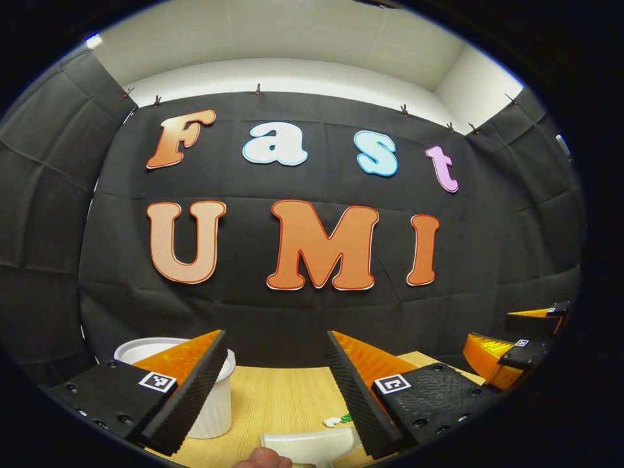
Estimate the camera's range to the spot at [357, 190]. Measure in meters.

0.728

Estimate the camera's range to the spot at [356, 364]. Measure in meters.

0.097

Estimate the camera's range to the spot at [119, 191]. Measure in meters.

0.550

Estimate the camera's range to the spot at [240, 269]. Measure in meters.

0.622

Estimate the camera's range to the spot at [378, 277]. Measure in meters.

0.716

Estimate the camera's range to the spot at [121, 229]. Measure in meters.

0.539

